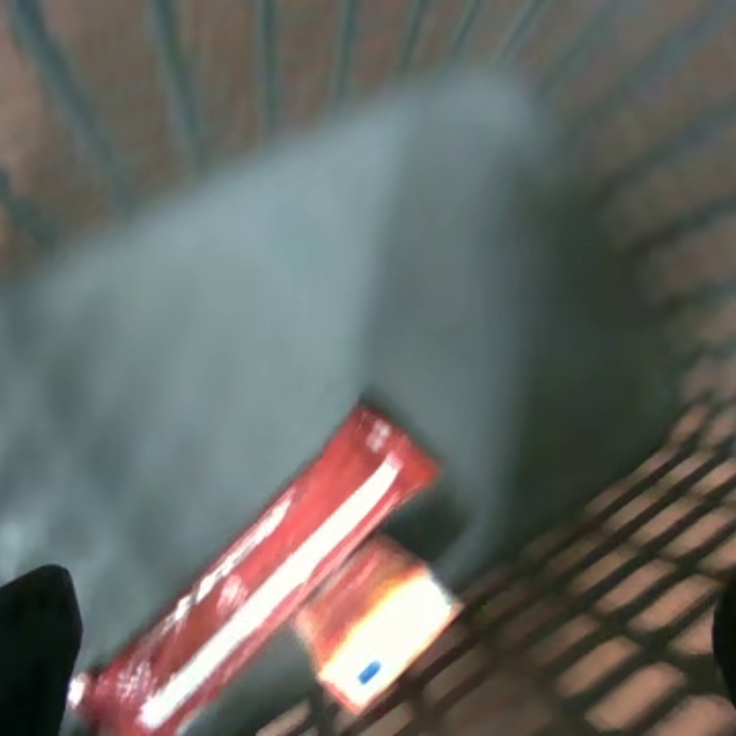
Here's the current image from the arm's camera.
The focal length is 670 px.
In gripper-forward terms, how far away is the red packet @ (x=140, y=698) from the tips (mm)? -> around 119mm
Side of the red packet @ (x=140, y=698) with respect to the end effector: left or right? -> left
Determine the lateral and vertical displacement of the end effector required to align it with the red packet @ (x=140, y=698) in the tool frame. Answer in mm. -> left: 107mm, down: 177mm
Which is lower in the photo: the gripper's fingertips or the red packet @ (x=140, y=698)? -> the red packet @ (x=140, y=698)
